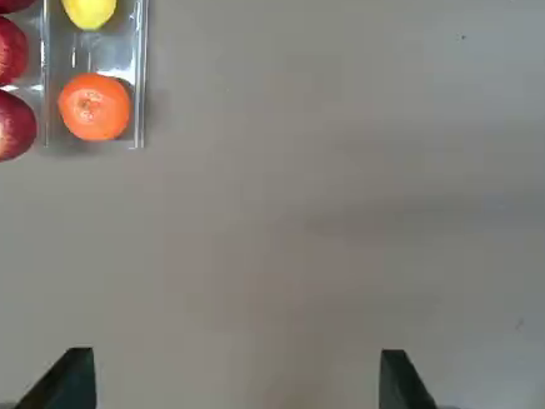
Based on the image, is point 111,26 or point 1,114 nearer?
point 1,114

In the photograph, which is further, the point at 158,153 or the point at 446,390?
the point at 446,390

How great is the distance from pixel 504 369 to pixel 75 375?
706mm

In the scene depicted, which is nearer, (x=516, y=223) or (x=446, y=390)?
(x=516, y=223)

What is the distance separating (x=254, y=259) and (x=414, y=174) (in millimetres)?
236

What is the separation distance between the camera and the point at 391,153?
621mm

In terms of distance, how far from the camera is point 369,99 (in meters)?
0.606

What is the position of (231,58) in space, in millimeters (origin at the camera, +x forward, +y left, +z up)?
(590, 50, 179)

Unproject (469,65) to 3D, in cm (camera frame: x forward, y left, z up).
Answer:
(60.2, -24.5, 17.3)

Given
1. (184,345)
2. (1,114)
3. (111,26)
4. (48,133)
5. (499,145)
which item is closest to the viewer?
(1,114)

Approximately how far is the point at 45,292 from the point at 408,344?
499 millimetres

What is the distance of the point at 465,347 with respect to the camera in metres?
0.681

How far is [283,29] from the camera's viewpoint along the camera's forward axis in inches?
23.05

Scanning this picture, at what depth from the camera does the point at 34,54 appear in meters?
0.511

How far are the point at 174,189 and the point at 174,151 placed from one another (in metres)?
0.048

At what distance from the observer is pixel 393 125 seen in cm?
61.4

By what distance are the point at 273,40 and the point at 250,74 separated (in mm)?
49

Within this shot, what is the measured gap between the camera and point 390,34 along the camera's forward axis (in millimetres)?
591

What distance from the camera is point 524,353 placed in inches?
27.02

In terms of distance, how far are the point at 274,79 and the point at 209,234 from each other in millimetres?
215

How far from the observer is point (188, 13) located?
22.72 inches

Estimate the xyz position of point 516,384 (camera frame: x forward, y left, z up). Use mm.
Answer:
(695, -349, -257)

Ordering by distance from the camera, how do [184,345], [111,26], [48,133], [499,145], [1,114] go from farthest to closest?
[184,345]
[499,145]
[111,26]
[48,133]
[1,114]
